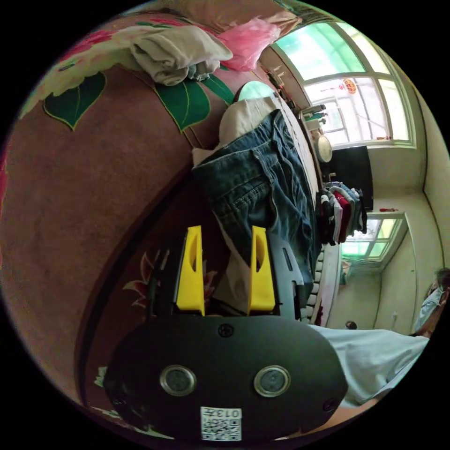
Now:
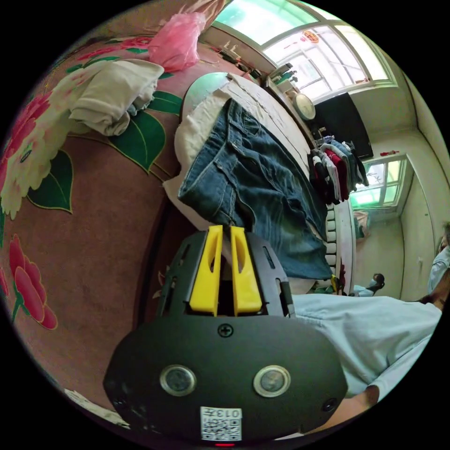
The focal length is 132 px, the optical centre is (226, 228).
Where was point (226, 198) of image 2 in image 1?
moved
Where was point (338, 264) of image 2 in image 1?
[317, 304]
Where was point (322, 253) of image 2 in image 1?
[310, 289]
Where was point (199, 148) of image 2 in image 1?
[247, 130]
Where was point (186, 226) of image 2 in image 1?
[200, 208]
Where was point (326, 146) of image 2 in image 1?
[335, 189]
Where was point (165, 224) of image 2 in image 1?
[177, 194]
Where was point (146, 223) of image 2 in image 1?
[155, 182]
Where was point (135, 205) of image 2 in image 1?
[151, 155]
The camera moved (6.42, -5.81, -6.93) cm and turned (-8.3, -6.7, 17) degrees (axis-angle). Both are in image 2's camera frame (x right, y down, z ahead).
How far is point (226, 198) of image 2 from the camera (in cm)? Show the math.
Same point in image 1: it moved, so can't triangulate
Estimated depth ≈ 27.2 cm
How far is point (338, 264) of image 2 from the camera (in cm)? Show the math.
Same point in image 1: (317, 304)
Lens distortion: too large to triangulate
Estimated depth ≈ 108.8 cm
